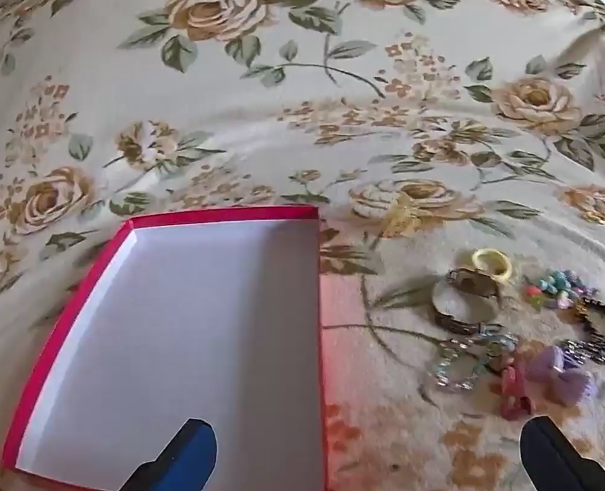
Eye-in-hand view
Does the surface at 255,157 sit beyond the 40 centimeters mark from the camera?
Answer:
Yes.
